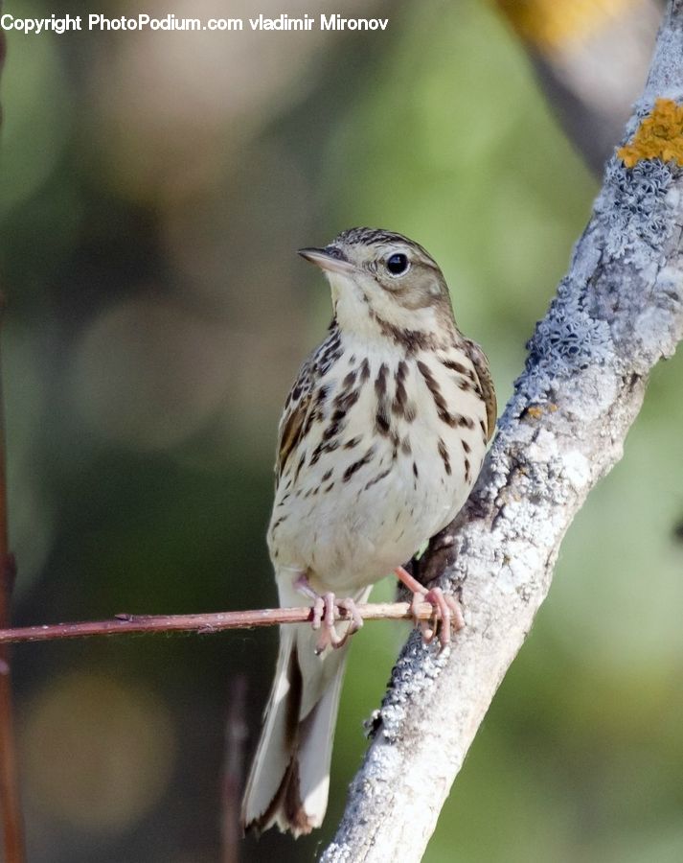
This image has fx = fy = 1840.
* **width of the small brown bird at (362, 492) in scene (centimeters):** 4
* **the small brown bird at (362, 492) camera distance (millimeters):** 421
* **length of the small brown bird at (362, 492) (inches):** 6
